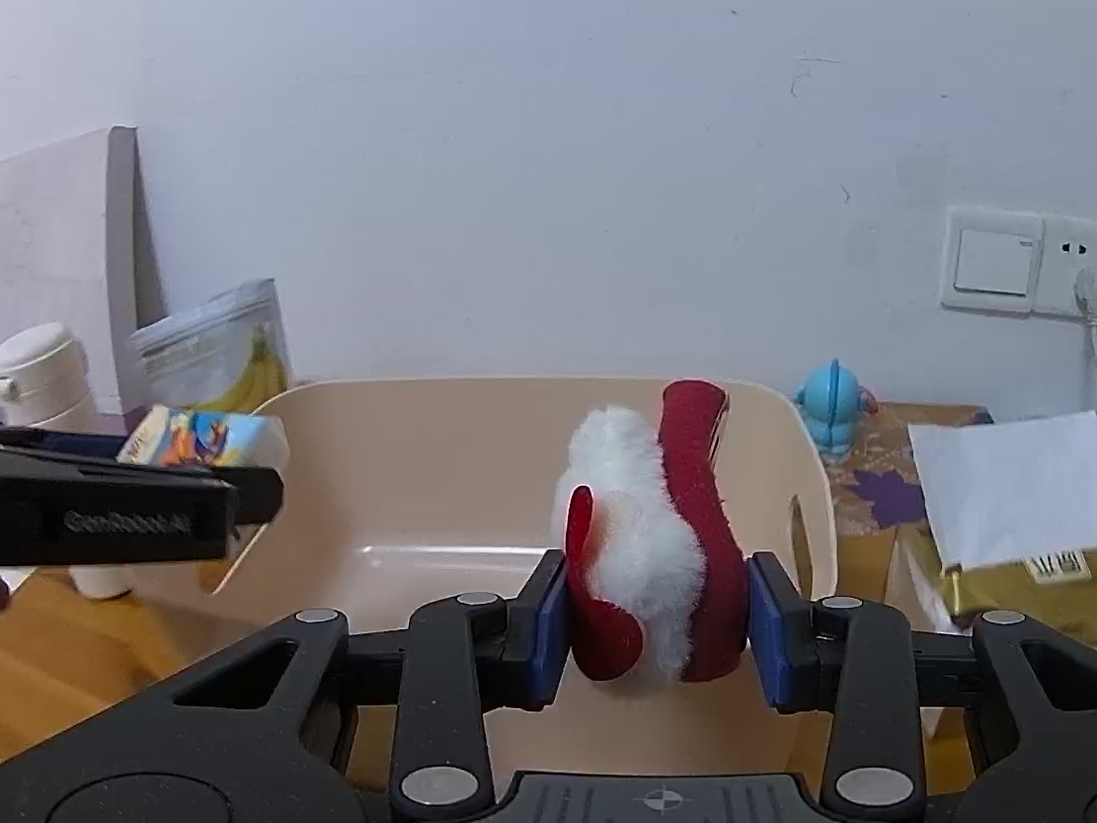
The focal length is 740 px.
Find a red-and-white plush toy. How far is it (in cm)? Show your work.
Location: (655, 572)
Endpoints: (562, 547), (729, 528)
Span in pixels = √((729 − 562)² + (547 − 528)²) = 168 px
True span ≈ 2.9 cm
Depth = focal length × true span / span in pixels = 740 × 2.9 / 168 = 12.8 cm
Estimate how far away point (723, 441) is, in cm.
40.5
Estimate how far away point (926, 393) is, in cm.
63.4
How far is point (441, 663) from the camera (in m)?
0.080
